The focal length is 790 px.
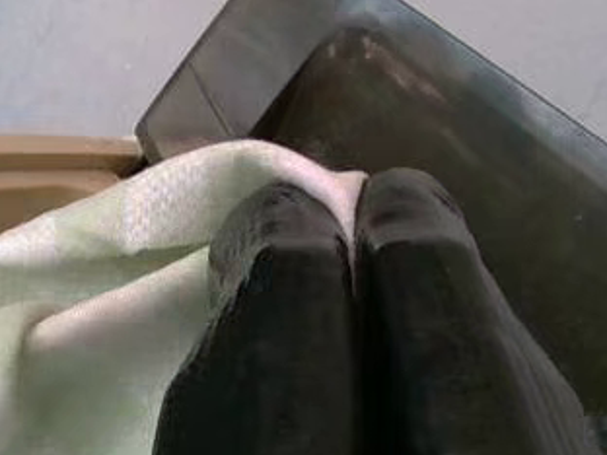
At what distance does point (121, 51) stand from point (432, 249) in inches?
21.71

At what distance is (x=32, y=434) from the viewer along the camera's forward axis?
0.09 m

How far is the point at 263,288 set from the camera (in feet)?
0.23

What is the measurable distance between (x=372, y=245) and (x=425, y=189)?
1.6 centimetres

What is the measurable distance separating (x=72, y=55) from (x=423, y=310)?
0.59m

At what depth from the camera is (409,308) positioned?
6.9 centimetres

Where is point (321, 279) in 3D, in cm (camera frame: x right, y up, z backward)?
(0.2, -0.4, -7.1)

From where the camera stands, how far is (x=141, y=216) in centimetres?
9.9

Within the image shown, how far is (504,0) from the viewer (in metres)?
0.45

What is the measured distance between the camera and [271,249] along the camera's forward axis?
0.07m

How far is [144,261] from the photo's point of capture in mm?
101

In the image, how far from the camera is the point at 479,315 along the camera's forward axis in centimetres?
6.8

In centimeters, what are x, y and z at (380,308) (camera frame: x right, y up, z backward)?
(0.7, -0.7, -7.1)

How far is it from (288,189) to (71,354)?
0.03 metres

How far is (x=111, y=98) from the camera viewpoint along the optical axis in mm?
592

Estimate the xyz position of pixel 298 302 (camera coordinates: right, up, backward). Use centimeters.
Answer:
(0.0, -0.6, -6.8)
